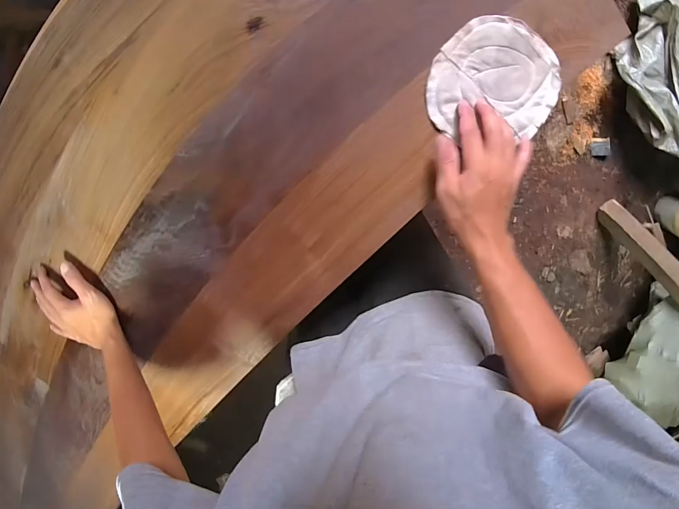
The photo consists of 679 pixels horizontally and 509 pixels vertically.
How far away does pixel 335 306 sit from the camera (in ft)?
2.147

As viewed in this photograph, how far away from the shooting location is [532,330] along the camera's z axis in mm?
358

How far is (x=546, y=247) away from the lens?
4.629ft

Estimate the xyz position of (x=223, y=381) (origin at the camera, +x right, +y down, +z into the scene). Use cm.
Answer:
(-18.1, 18.6, 54.4)

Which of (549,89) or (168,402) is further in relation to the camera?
(168,402)

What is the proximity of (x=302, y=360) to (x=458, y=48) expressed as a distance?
18.69 inches

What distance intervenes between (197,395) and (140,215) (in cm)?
28.8

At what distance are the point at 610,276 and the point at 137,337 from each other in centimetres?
182.5

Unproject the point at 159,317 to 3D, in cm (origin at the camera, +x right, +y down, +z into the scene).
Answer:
(-25.3, 8.2, 49.2)

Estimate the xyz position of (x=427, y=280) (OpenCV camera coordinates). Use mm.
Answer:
(140, 42, 604)

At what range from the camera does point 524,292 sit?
1.214 ft

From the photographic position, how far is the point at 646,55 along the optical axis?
915 mm

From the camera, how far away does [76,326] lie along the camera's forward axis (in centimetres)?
44.2

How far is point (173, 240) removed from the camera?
1.483 ft

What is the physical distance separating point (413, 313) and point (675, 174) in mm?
1590

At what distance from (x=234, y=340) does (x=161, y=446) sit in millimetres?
182

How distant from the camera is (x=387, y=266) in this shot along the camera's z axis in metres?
0.651

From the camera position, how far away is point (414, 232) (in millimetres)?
639

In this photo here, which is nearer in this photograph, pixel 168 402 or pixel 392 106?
pixel 392 106

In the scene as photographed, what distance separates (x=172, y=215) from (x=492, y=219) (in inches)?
14.59
